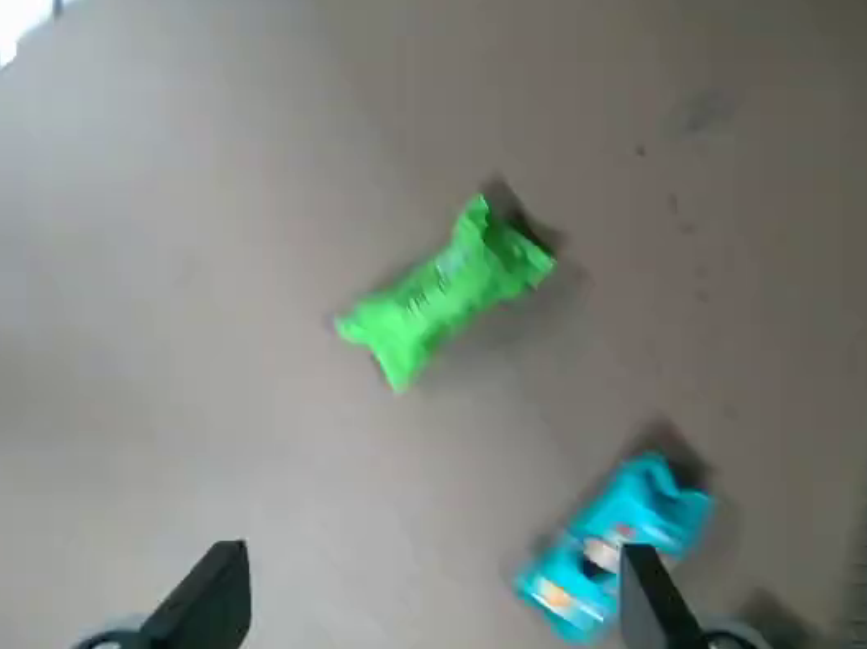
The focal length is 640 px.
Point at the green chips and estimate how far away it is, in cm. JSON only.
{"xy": [444, 289], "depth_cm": 35.2}
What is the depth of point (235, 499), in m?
0.431
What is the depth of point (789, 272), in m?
0.378
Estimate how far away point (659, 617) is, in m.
0.106
